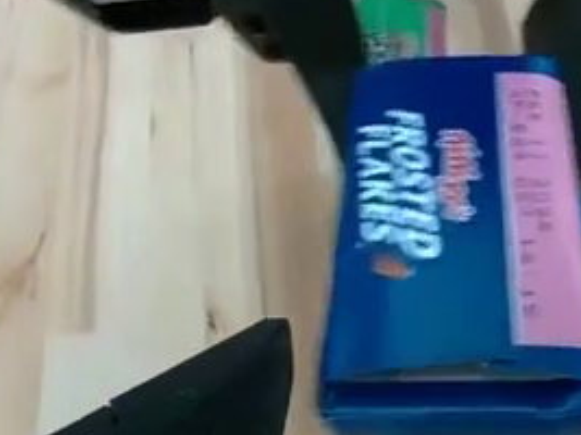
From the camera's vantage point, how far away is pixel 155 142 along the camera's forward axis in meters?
0.401

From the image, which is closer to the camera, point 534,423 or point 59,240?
point 534,423

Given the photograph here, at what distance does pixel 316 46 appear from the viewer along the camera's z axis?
0.510 ft

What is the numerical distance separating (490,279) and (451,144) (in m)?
0.028

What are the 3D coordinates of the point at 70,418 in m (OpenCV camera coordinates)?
(-0.093, 0.088, 0.329)

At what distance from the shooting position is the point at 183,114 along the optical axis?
1.347 ft

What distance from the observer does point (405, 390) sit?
0.097 meters

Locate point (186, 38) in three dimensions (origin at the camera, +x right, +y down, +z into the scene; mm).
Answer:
(-59, -106, 438)

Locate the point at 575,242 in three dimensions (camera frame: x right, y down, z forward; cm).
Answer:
(4.4, 0.4, 10.2)

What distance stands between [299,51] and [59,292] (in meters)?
0.240

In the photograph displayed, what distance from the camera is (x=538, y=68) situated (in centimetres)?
12.5

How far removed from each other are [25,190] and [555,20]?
0.303 metres

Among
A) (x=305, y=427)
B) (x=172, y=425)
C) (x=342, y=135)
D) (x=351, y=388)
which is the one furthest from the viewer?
(x=305, y=427)

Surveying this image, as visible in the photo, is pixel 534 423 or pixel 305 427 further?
pixel 305 427

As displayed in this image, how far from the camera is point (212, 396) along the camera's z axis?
0.270 ft

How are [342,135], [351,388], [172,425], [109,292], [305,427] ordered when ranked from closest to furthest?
1. [172,425]
2. [351,388]
3. [342,135]
4. [305,427]
5. [109,292]

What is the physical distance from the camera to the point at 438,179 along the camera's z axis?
0.376 ft

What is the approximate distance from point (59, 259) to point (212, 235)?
72 millimetres

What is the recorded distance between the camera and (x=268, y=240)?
0.371 metres

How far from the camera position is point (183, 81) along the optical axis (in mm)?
422

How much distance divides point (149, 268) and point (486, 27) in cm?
26.0

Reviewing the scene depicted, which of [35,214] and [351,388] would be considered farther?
[35,214]
